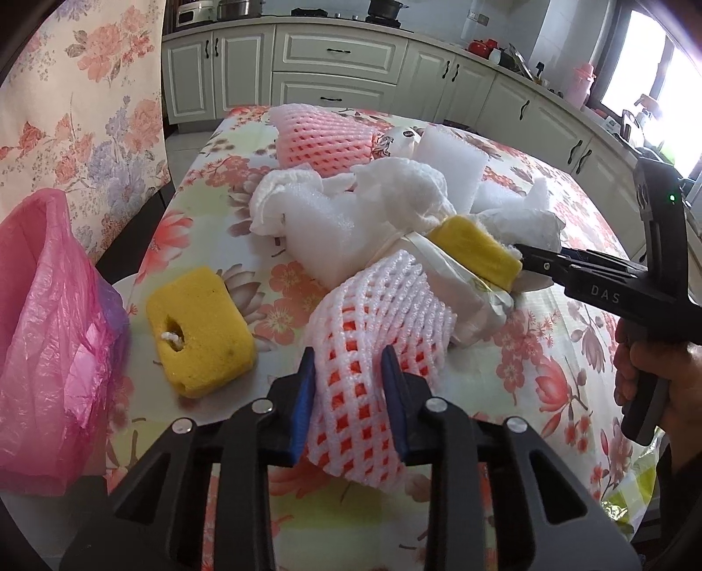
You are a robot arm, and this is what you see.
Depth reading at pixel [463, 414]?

Roughly 71mm.

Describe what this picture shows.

A gripper reaches over a kitchen table with a floral cover, where foam netting, white wrapping material and yellow sponge-like blocks are spread out, while a hand holds another gripper device on the right.

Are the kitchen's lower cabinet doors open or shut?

Shut

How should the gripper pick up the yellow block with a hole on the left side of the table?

Close the jaws gently on its opposite sides, since it looks soft and could be squashed.

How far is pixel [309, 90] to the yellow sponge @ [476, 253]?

Roughly 1629mm.

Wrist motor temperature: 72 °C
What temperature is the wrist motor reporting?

The wrist motor is reporting 72 °C.

